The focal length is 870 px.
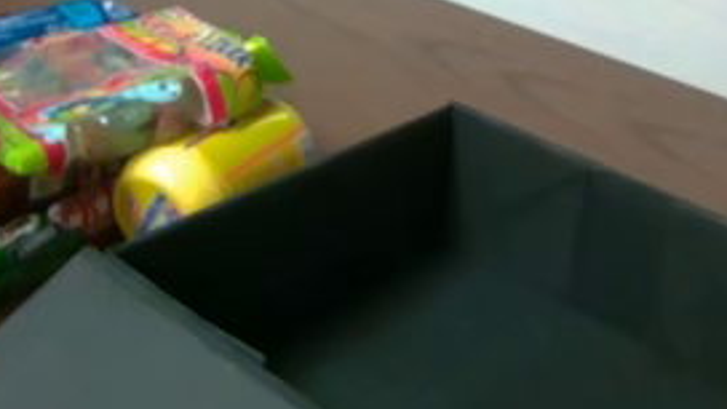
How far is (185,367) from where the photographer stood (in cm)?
24.8

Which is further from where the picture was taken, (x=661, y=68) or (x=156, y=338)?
(x=661, y=68)

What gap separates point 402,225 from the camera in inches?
16.62

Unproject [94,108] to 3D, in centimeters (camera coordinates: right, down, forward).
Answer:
(-11.3, -4.1, 39.8)

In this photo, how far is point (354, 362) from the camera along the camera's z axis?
372 mm

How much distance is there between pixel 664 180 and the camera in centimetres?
52.2

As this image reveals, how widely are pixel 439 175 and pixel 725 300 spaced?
15.0 cm

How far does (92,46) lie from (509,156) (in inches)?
8.25

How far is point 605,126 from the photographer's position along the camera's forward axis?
1.924 ft

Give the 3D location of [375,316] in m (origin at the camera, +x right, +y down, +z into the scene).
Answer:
(0.007, 0.051, 0.399)

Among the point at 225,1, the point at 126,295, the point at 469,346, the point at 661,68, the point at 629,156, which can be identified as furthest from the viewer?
the point at 225,1

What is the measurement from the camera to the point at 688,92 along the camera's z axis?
2.125ft

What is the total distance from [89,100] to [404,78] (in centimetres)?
28.3

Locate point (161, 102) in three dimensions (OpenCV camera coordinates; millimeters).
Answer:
(-87, -45, 407)

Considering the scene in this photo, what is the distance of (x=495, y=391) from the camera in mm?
357

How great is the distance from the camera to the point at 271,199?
1.159ft

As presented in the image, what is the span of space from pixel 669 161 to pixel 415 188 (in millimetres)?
216

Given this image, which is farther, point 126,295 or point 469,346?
point 469,346

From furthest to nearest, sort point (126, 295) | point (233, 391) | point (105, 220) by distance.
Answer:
point (105, 220) > point (126, 295) > point (233, 391)

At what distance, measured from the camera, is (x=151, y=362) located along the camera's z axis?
0.253m

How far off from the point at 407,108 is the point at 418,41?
13.0cm

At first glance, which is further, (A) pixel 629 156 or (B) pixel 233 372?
(A) pixel 629 156

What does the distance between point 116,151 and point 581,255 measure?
0.694 ft
